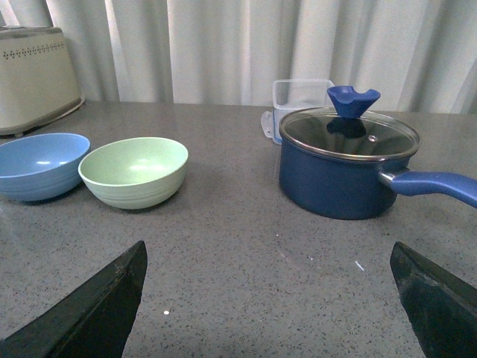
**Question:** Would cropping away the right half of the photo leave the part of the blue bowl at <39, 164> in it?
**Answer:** yes

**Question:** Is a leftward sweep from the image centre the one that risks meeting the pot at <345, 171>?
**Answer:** no

